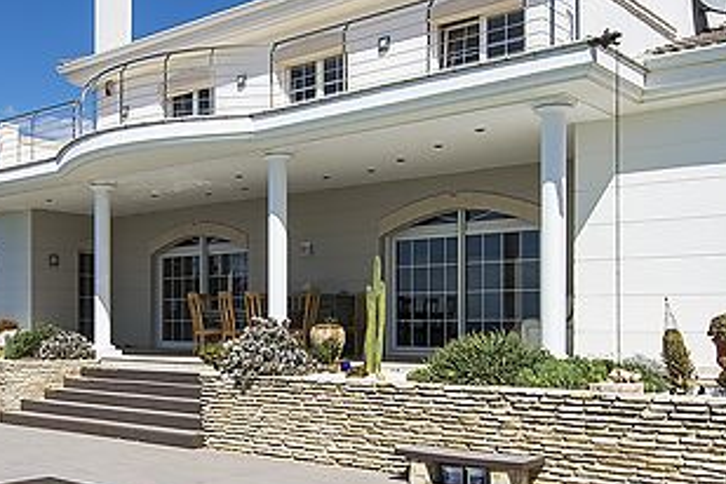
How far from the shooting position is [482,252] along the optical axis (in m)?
15.5

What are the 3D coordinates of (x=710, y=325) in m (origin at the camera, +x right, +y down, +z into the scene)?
(3.94, 0.98, 10.35)

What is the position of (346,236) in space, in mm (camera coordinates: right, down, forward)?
(-340, -90, 16917)

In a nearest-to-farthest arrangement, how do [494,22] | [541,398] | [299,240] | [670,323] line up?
[541,398]
[670,323]
[494,22]
[299,240]

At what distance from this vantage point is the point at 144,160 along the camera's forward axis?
48.5 ft

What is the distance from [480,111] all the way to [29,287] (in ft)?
39.5

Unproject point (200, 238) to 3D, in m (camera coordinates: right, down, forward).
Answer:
(-3.65, -0.07, 19.58)

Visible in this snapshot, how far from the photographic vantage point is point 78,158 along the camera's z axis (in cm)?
1499

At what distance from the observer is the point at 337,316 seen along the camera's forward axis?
1654cm

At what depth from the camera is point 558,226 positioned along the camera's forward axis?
1101 centimetres

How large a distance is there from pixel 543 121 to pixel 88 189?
959cm

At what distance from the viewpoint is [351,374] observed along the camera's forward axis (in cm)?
1199

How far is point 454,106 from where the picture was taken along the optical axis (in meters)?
11.6

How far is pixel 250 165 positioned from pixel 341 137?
8.74ft

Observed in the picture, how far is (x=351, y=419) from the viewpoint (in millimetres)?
10702

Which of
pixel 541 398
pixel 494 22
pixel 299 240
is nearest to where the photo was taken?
pixel 541 398

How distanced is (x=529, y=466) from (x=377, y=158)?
6.82 metres

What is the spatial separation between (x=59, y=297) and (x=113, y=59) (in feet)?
18.4

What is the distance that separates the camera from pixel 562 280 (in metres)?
11.0

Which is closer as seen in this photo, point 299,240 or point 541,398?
point 541,398

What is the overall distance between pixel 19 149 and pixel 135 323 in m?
4.98

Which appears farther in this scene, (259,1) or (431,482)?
(259,1)
